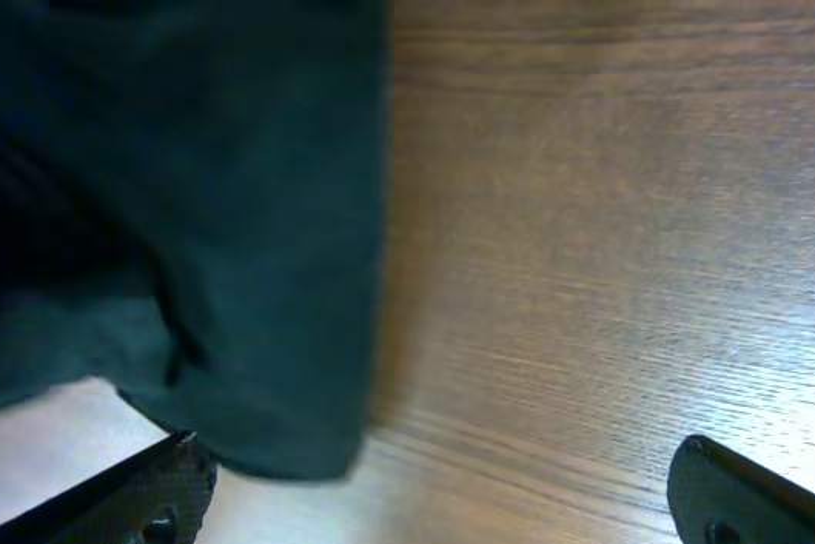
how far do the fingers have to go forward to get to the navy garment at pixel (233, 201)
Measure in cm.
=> 10.7 cm.
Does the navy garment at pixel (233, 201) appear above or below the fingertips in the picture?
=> Above.
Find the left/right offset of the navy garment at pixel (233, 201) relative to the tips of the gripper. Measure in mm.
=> Left 77 mm.
